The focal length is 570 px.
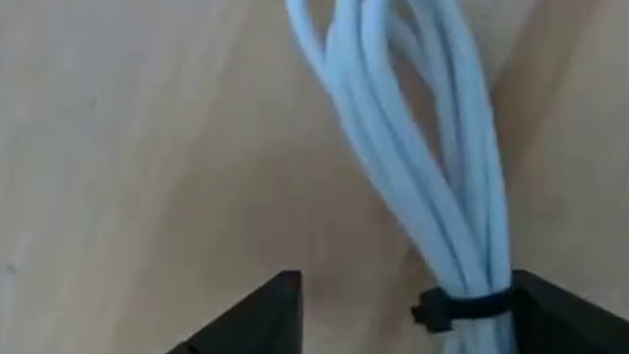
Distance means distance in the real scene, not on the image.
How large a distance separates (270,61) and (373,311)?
0.174 feet

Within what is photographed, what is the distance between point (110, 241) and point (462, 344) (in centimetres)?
7.4

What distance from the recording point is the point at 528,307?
0.296 feet

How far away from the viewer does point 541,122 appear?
0.100 metres

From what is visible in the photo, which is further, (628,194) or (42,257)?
(42,257)

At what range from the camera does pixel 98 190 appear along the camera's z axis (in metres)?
0.118

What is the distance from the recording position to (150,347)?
0.405 feet

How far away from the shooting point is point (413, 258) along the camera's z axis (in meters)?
0.109

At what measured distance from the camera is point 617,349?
70mm

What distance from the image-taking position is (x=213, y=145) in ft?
0.367

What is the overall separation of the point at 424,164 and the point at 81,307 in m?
0.082

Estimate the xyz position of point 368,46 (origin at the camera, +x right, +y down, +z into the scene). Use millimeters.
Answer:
(9, -21, 91)

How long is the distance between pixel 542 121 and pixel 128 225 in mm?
84

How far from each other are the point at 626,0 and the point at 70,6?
0.102 meters

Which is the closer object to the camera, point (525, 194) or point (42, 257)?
point (525, 194)

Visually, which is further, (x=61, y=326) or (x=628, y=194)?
(x=61, y=326)

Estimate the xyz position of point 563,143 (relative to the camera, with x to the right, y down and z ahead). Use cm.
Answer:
(4.6, -0.6, 10.0)

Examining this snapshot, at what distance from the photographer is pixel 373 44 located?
0.091 m

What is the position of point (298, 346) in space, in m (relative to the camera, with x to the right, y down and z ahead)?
(-0.003, 0.029, 0.097)

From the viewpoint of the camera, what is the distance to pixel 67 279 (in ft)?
0.405

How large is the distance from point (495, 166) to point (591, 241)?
0.026m
